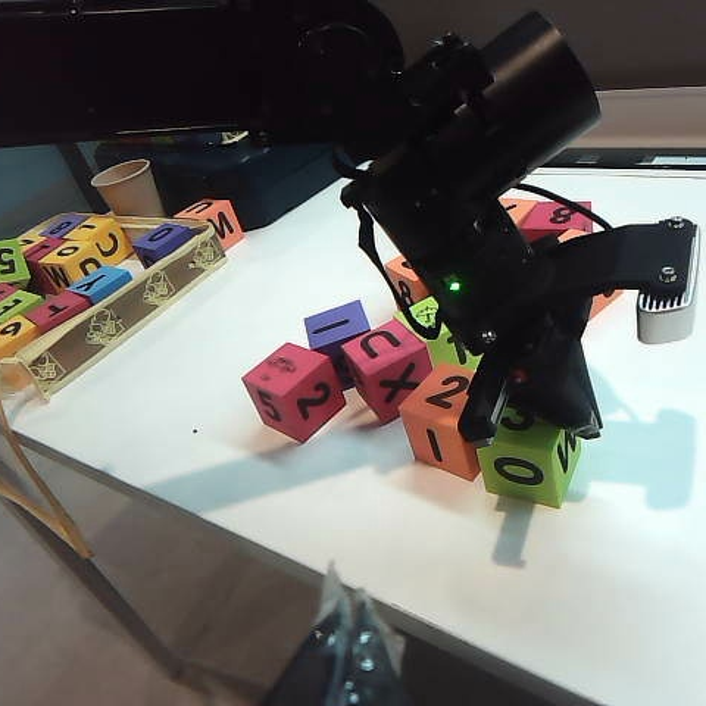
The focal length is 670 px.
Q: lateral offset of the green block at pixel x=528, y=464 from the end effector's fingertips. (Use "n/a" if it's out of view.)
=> 0.073 m to the right.
